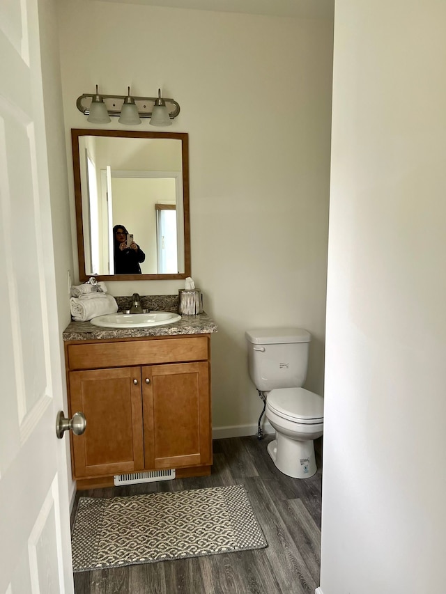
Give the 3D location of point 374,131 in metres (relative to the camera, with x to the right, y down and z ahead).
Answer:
(0.42, -0.46, 1.23)

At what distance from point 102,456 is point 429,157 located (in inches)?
84.4

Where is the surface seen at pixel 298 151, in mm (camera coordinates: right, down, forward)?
(505, -972, 2973)

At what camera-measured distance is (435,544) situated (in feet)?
3.29

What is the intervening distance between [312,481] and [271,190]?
1.82m

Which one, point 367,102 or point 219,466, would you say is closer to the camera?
point 367,102

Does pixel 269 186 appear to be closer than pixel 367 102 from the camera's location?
No

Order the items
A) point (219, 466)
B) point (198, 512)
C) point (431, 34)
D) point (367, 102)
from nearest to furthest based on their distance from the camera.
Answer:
point (431, 34)
point (367, 102)
point (198, 512)
point (219, 466)

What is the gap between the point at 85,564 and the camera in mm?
1887

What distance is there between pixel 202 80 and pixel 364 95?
175 cm

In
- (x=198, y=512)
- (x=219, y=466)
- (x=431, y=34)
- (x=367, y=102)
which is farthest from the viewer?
(x=219, y=466)

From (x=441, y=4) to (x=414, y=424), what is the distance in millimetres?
935

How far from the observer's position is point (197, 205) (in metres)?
2.86

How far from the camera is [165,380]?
2.43 metres

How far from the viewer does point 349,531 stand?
4.65ft

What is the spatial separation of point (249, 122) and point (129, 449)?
83.4 inches

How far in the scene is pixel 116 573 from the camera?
73.0 inches

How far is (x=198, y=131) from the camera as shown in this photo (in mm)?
2803

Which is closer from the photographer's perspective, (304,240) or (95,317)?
(95,317)

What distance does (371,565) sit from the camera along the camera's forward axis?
128 centimetres

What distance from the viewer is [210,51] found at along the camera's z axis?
9.02 feet

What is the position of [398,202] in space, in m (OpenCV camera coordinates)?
(0.44, -0.24, 1.12)

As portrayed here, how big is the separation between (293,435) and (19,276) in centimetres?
200
